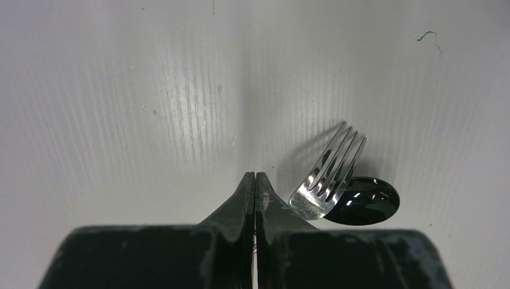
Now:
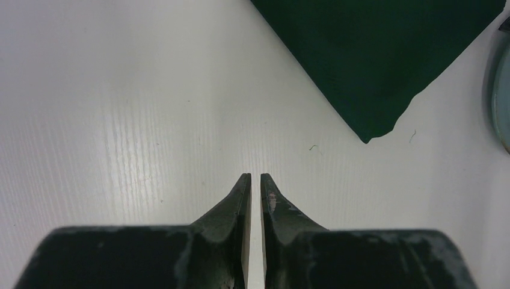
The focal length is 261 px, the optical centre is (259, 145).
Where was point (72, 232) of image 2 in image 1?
on the gripper
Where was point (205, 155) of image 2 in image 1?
[223, 34]
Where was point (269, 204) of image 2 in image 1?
on the gripper
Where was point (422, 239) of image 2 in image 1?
on the gripper
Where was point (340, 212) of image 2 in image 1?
[452, 166]
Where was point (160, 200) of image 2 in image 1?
[150, 110]
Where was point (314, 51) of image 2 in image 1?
out of view
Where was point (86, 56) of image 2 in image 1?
out of view
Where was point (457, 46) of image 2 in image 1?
out of view
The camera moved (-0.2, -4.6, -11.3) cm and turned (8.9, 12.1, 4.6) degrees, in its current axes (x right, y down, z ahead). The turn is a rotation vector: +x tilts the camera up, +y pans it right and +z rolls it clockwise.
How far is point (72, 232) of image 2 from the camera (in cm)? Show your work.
In image 1: it moves with the camera, so can't triangulate
Depth ≈ 3.3 cm
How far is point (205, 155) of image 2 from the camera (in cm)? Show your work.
In image 1: (223, 34)
Lens distortion: small
Corrected for the turn = (223, 34) rotated by (-8.9, -12.1, -4.6) degrees = (160, 80)
Shift in y = 80 - 155 = -75 px
Pixels from centre = 80 - 145 = -65 px
Depth = (focal length × move down - pixels from centre × move ahead) / shift = (261 × (-4.6) - (-65) × (-11.3)) / (-75) = (-1200.6 - 734.5) / (-75) = -1935.1 / (-75) = 25.8 cm
